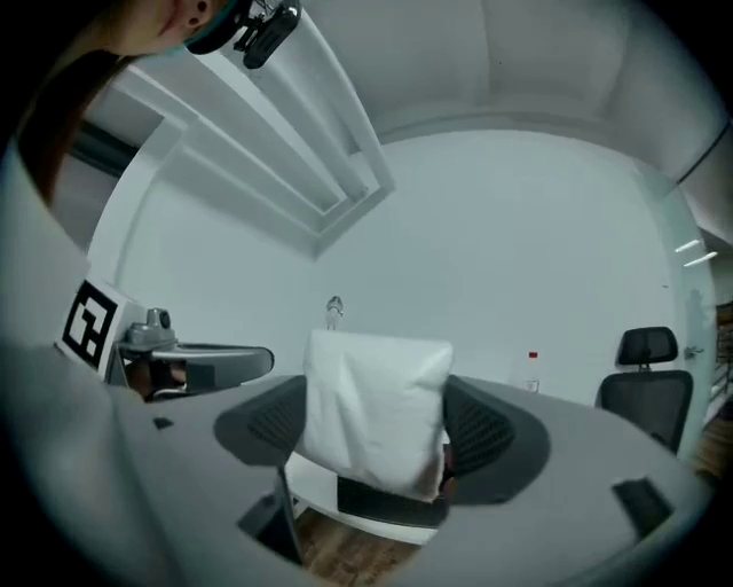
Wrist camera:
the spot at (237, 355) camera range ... 0.12m
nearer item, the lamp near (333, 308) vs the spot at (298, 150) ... The lamp near (333, 308)
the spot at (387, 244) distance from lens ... 0.91m
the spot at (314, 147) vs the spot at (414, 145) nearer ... The spot at (314, 147)
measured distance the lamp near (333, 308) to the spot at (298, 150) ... 0.93m
